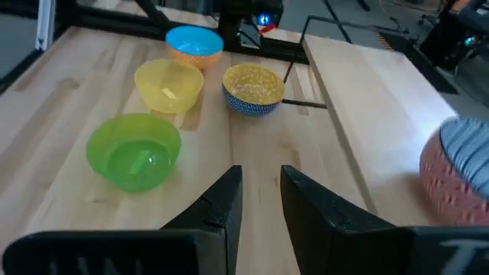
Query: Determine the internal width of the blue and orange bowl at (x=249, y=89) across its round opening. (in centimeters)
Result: 11.8 centimeters
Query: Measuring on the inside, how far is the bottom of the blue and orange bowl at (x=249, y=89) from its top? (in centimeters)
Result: 4.8 centimeters
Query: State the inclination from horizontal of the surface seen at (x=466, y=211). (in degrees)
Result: 76°
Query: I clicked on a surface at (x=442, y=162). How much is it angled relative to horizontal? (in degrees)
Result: 75°
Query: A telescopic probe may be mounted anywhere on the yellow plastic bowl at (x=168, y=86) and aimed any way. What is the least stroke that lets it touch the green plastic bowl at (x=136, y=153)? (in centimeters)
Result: 5.7 centimeters
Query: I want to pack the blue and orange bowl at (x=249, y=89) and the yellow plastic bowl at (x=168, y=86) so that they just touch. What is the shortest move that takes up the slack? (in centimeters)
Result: 3.6 centimeters
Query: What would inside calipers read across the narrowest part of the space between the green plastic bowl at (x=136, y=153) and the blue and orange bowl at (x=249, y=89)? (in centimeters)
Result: 10.9 centimeters
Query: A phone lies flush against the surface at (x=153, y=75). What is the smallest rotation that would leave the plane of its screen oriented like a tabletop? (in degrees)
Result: 42°
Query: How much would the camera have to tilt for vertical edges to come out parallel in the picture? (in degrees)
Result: 47°
